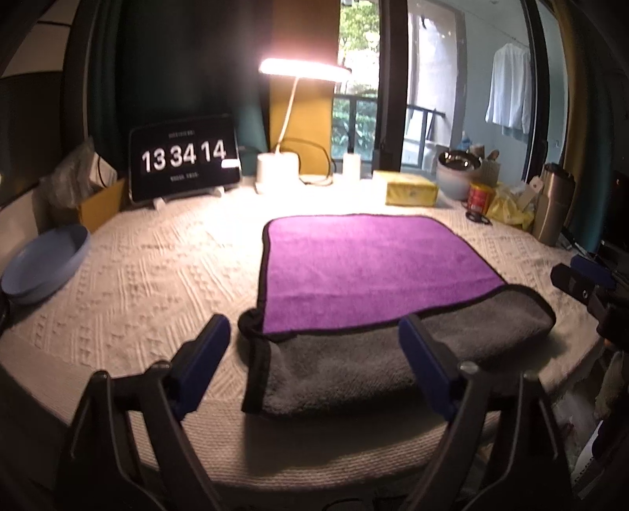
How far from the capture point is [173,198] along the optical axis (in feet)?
1.47

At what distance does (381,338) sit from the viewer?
0.17 meters

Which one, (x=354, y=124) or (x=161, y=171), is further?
(x=354, y=124)

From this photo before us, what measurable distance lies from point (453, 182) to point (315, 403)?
1.828ft

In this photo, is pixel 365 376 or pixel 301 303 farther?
pixel 301 303

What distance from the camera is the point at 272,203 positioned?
0.43 metres

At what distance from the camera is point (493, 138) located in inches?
70.70

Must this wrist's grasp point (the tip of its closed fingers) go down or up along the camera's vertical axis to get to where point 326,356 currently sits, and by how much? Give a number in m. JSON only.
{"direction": "down", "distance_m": 0.035}

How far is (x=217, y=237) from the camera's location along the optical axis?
31.2cm

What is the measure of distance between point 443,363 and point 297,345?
108 millimetres

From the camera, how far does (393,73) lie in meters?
0.52

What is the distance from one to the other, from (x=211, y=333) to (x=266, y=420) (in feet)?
0.26

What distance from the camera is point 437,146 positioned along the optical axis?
2.01 m

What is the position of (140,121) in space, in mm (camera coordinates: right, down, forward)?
(-419, -323, 409)

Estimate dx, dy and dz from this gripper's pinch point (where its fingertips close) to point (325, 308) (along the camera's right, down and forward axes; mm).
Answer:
(11, 12, 75)

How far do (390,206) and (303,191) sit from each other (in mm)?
185

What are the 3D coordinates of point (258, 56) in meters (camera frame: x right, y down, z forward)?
(-0.116, -0.423, 0.376)

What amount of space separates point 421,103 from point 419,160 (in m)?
0.75

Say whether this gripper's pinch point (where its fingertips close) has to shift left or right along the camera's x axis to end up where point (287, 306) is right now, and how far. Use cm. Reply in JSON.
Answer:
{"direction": "left", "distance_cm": 2.1}

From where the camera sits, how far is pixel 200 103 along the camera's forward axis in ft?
1.42

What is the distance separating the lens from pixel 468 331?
161mm

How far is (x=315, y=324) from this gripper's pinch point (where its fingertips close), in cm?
6.0

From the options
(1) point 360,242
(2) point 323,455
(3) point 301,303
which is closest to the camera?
(2) point 323,455

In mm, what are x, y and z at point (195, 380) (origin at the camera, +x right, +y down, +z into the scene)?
(-41, 44, 69)

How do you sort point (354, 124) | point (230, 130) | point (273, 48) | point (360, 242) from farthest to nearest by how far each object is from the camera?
1. point (354, 124)
2. point (230, 130)
3. point (273, 48)
4. point (360, 242)

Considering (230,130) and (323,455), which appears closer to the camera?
(323,455)

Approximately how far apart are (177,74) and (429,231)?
619mm
